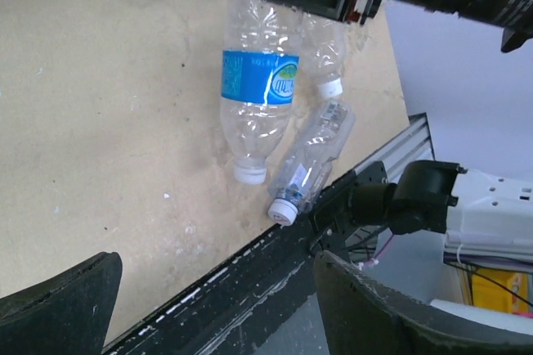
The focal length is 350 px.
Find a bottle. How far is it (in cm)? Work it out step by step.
Position in the image: (263, 24)
Edge pixels: (221, 89), (293, 94)
Apparent size = sqrt((293 - 221)^2 + (94 - 89)^2) = 72 px
Physical size: about 6.2 cm
Depth = focal length * physical size / apparent size = 350 * 6.2 / 72 = 30.1 cm
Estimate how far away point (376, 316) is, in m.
0.084
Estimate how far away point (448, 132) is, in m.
0.686
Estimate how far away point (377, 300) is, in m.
0.089
